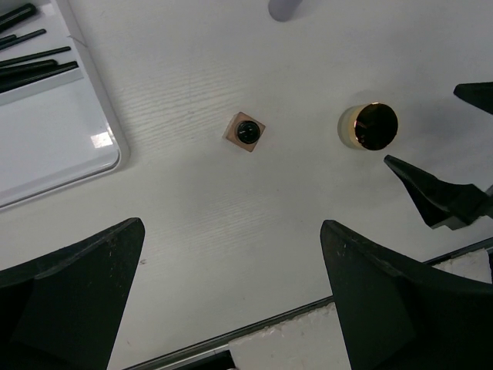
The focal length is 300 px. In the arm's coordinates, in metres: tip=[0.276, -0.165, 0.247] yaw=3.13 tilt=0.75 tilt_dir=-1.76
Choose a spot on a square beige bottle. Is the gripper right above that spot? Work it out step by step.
Square beige bottle: pixel (246, 132)
Going straight down, the gripper lands at: (209, 177)
Gap right in the image ≈ 0.030 m
Gap up in the image ≈ 0.050 m
Image right, in the arm's axes = (cos(yaw), sin(yaw)) = (cos(3.13), sin(3.13)) = (-1.000, 0.012)
Image up, in the arm's axes = (-sin(yaw), cos(yaw)) = (-0.012, -1.000)
Move = gap right * image right + gap up * image up = 0.030 * (-1.000, 0.012) + 0.050 * (-0.012, -1.000) = (-0.031, -0.050) m
New position = tip + move = (0.276, -0.165) + (-0.031, -0.050) = (0.245, -0.215) m
Distance to move = sqrt((-0.031)^2 + (-0.050)^2) = 0.059 m
Lined up (within 0.02 m)? 0.059 >= 0.02, so no
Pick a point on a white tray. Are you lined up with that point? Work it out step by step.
White tray: pixel (54, 154)
Going straight down, the gripper lands at: (209, 177)
Gap right in the image ≈ -0.177 m
Gap up in the image ≈ 0.029 m
Image right, in the arm's axes = (cos(yaw), sin(yaw)) = (cos(3.13), sin(3.13)) = (-1.000, 0.012)
Image up, in the arm's axes = (-sin(yaw), cos(yaw)) = (-0.012, -1.000)
Move = gap right * image right + gap up * image up = -0.177 * (-1.000, 0.012) + 0.029 * (-0.012, -1.000) = (0.177, -0.031) m
New position = tip + move = (0.276, -0.165) + (0.177, -0.031) = (0.453, -0.196) m
Distance to move = sqrt(0.177^2 + (-0.031)^2) = 0.180 m
Lined up (within 0.02 m)? 0.180 >= 0.02, so no
